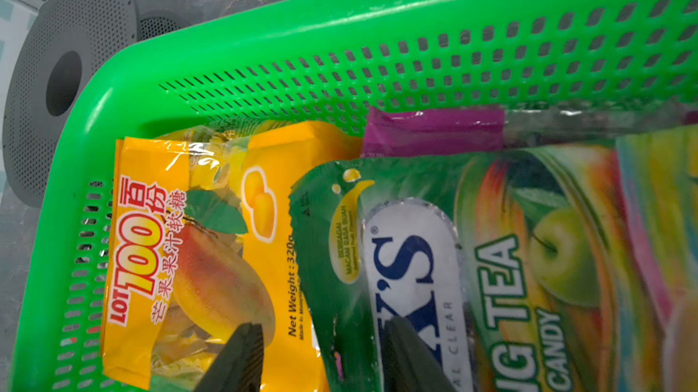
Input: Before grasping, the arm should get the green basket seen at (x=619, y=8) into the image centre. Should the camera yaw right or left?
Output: right
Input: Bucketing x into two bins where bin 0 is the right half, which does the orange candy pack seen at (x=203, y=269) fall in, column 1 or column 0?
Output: column 1
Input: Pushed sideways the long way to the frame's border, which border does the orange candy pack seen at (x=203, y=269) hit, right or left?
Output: right
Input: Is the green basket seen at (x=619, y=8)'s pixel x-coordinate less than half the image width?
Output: no
